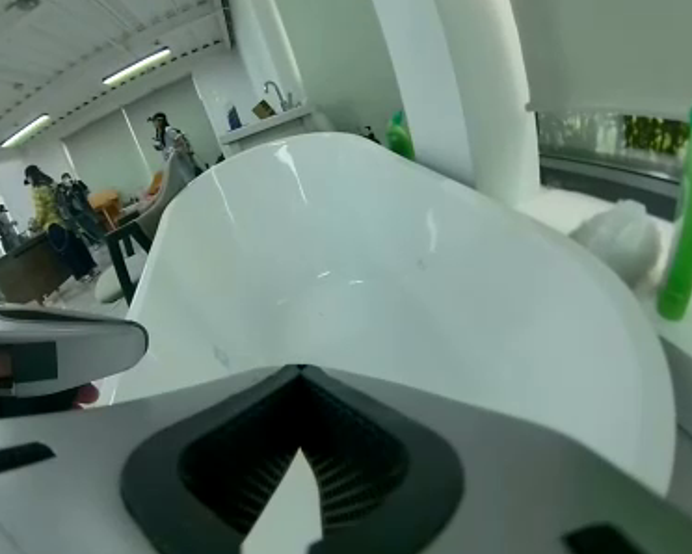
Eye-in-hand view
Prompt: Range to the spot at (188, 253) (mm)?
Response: 673 mm

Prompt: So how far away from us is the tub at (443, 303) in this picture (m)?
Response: 0.593 m

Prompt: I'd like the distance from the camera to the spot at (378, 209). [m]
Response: 0.782 m

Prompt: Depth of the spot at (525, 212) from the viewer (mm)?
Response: 552 mm

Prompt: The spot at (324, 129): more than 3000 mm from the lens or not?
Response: no

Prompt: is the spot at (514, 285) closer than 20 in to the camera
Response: yes

